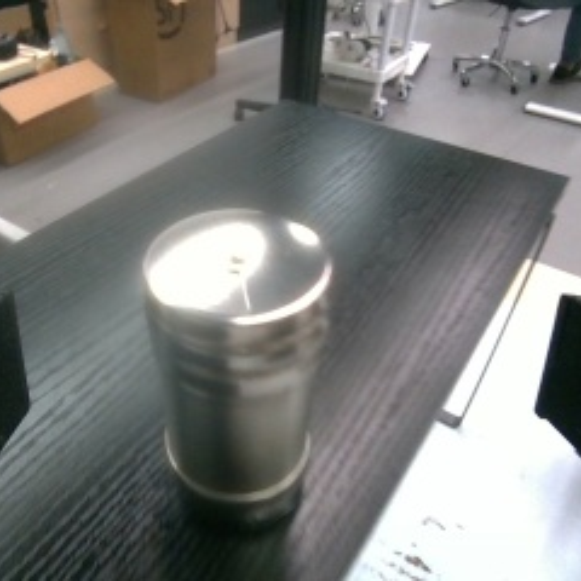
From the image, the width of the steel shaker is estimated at 3.4 centimeters.
